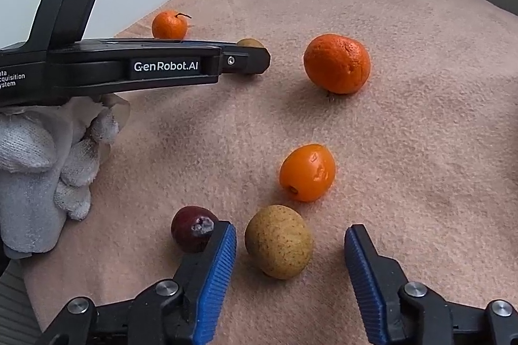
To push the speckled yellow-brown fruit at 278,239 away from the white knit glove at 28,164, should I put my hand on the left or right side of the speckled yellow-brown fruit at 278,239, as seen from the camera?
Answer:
left
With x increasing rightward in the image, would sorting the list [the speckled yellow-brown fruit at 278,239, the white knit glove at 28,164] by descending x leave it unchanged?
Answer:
yes
